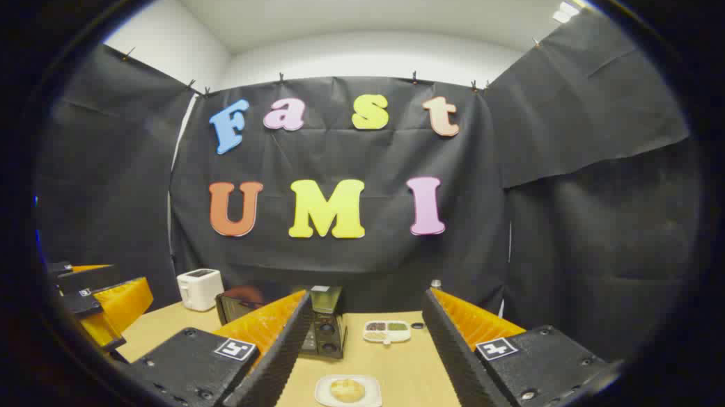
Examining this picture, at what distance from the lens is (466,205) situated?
1008mm

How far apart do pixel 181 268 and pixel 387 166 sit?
1258 mm

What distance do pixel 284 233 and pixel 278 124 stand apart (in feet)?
2.276

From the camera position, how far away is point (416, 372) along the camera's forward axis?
1.274 feet

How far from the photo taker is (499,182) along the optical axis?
1009mm

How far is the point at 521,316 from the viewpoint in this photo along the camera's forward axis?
0.682 metres

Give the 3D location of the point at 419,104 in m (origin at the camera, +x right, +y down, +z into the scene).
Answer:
(0.348, -0.695, 1.223)

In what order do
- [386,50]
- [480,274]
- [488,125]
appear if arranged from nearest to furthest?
1. [480,274]
2. [488,125]
3. [386,50]

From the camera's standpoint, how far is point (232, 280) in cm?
94.3

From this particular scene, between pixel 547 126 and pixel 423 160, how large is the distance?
67.1cm

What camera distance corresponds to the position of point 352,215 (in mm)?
1043

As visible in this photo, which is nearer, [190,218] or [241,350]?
[241,350]

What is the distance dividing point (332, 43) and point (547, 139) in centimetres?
195.6

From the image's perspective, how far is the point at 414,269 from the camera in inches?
37.30

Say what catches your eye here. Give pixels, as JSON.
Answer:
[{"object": "small white plate", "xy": [366, 399]}]

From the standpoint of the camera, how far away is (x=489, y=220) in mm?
956

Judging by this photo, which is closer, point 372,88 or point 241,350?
point 241,350

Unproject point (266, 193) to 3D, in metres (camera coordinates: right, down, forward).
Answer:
(-0.488, -0.057, 1.069)
